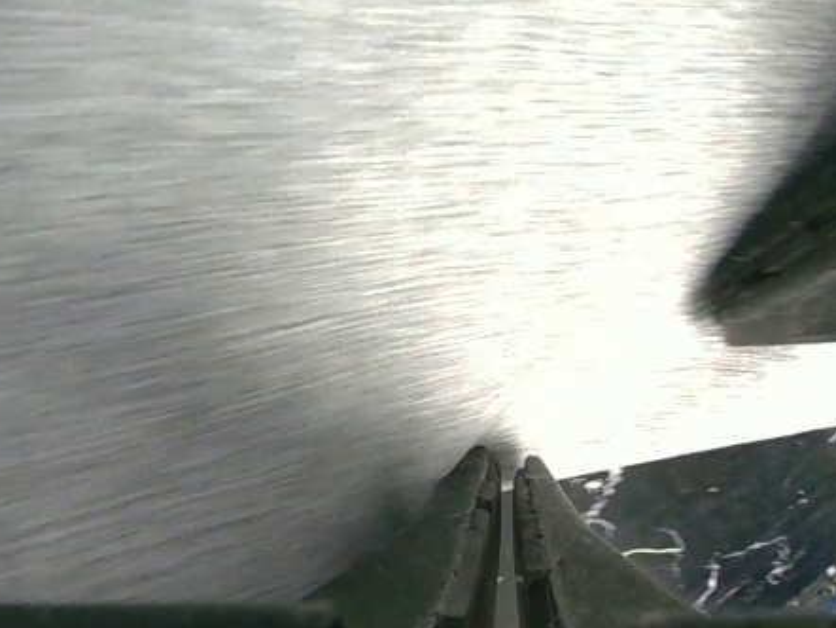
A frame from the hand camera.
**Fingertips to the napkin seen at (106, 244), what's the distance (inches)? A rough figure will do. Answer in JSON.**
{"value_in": 3}

